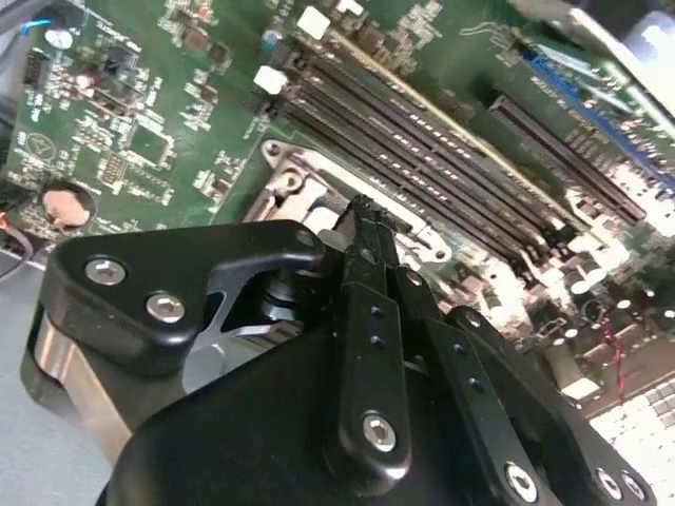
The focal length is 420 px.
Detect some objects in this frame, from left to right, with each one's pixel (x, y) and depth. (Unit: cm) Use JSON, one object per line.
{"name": "green circuit board", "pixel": [188, 154], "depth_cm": 18.0}
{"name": "black RAM slot", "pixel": [316, 125], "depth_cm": 16.6}
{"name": "black RAM slot", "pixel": [370, 91], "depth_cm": 15.8}
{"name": "black RAM slot", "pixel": [398, 159], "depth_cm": 17.4}
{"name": "black RAM slot", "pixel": [427, 166], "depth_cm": 17.6}
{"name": "black RAM slot", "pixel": [593, 181], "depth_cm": 17.0}
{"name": "red wire", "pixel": [610, 338], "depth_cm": 21.6}

